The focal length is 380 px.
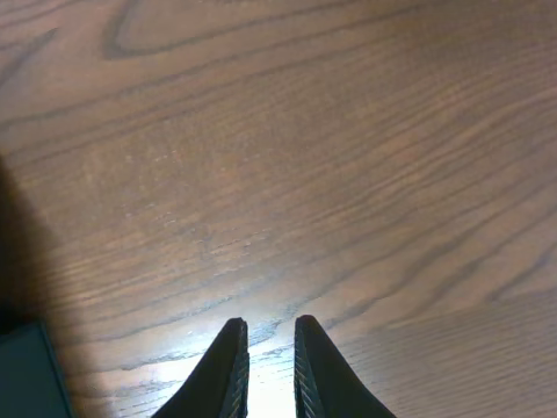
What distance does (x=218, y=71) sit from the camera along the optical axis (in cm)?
26.8

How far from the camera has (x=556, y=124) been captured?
0.806 feet

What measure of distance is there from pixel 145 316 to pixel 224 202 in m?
0.108

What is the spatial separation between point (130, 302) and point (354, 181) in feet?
0.629

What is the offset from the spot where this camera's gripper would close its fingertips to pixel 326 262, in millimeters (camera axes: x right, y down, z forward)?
(37, 4, 173)

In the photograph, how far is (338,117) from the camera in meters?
0.261

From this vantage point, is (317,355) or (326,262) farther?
(326,262)

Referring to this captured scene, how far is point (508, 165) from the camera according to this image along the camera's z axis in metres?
0.250

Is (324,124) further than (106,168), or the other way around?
(106,168)

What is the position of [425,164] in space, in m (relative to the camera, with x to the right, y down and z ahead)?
(0.099, -0.030, 0.256)

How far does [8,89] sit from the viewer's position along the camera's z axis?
0.288 meters

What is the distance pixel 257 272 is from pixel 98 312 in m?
0.132

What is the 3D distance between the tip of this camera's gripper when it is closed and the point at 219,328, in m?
0.197

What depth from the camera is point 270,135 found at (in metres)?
0.267

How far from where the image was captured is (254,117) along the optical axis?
26.7cm

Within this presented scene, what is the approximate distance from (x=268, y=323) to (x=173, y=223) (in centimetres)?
10.2

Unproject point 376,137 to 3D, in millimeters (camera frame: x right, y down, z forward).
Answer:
(67, -49, 259)

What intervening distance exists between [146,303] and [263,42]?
0.694ft

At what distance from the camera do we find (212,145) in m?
0.272

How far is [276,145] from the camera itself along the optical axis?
267 mm

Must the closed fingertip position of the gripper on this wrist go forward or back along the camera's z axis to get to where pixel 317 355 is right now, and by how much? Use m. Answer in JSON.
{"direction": "back", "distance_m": 0.024}

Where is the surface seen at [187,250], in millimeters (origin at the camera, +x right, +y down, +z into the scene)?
(-68, 31, 279)

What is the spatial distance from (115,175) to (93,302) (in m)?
0.101

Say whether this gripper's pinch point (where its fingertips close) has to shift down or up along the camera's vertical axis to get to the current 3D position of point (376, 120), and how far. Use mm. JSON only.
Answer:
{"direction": "up", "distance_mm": 95}

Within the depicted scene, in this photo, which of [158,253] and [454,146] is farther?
[158,253]
